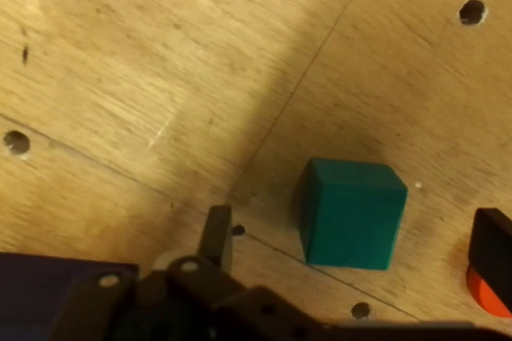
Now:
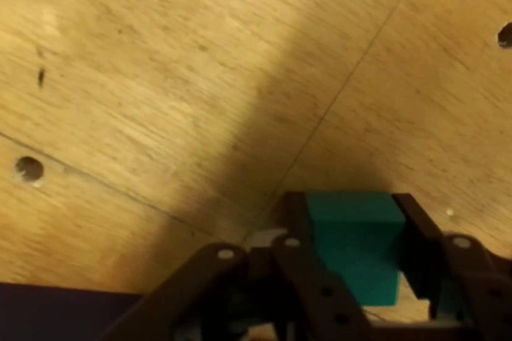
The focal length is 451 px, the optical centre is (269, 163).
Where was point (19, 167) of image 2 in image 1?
[7, 141]
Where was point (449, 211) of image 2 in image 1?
[417, 184]
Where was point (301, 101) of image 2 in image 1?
[272, 77]
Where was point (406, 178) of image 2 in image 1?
[375, 151]
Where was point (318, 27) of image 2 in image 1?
[285, 5]
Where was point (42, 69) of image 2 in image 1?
[26, 46]
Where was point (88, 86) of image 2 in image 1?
[70, 63]
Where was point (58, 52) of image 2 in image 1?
[40, 31]
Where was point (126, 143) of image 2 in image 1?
[107, 117]
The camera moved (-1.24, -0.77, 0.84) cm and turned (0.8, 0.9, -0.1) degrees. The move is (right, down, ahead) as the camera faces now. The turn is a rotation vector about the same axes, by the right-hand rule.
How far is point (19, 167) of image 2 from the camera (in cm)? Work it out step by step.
Same point in image 1: (7, 141)
Lens distortion: small
With the camera's turn undone = (7, 141) rotated by (-0.8, -0.9, 0.1) degrees = (-2, 147)
Shift in x = -2 - 19 = -21 px
Pixels from centre = -2 - 269 = -271 px
Depth = (focal length * move right - pixels from centre * move ahead) / shift = (451 * (-1.24) - (-271) * 0.84) / (-21) = (-559.24 - (-227.64)) / (-21) = -331.6 / (-21) = 15.8 cm
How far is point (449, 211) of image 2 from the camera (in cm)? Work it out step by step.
Same point in image 1: (417, 184)
Lens distortion: small
With the camera's turn undone = (417, 184) rotated by (-0.8, -0.9, 0.1) degrees = (409, 190)
Shift in x = 409 - 449 = -40 px
Pixels from centre = 409 - 269 = 140 px
Depth = (focal length * move right - pixels from centre * move ahead) / shift = (451 * (-1.24) - 140 * 0.84) / (-40) = (-559.24 - 117.6) / (-40) = -676.84 / (-40) = 16.9 cm
